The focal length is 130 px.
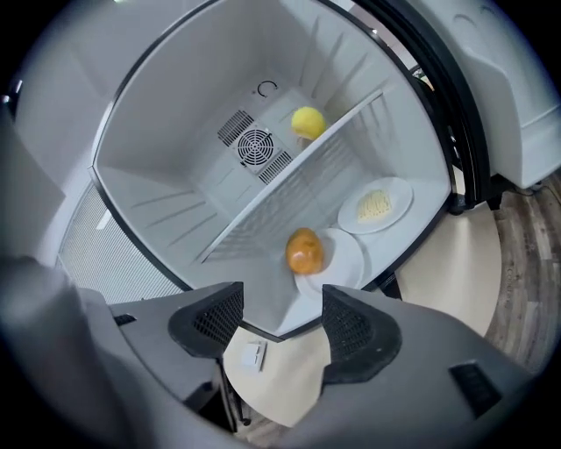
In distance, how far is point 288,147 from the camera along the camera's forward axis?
26.7cm

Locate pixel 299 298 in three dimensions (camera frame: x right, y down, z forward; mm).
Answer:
(30, 130, 207)

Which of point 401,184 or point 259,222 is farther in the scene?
point 259,222

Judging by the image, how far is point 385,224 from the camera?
0.560ft

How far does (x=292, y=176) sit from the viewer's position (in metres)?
0.299

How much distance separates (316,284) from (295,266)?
4.5 centimetres

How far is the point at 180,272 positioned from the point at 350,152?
38.9 cm

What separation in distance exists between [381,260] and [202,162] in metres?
0.400

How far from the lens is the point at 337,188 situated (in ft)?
0.984

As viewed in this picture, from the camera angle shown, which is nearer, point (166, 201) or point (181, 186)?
point (166, 201)

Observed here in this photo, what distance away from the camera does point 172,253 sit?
0.142 meters

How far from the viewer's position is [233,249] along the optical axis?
0.254m

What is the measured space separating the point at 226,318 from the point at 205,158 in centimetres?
32.9

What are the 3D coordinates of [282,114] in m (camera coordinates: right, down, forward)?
(0.002, -0.236, 0.241)

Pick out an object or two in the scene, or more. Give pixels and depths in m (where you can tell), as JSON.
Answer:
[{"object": "wire shelf", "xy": [288, 197]}, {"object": "orange fruit", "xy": [303, 251], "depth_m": 0.204}, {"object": "white plate", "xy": [343, 259], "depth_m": 0.195}, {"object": "yellow fruit", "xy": [307, 122], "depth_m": 0.131}]

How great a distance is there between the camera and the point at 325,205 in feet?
1.027

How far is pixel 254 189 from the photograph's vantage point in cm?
29.8

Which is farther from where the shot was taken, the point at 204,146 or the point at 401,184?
the point at 204,146
